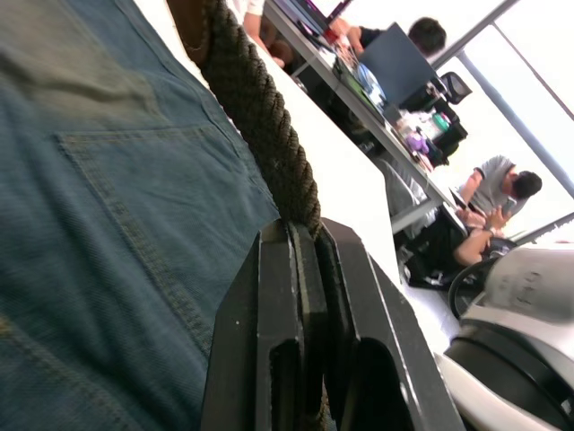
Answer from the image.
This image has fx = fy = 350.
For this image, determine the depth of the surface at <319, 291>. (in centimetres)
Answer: About 6.6 cm.
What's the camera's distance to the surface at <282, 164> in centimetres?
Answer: 7.9 cm or so.
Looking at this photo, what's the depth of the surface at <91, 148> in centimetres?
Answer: 23.0 cm or so.
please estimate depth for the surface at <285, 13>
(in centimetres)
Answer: It's about 116.2 cm away.
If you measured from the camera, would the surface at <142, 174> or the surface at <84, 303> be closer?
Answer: That would be the surface at <84, 303>.
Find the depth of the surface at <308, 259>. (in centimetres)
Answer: Its depth is about 7.2 cm.
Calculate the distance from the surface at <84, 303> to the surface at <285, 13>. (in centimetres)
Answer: Best guess: 122.5 cm.
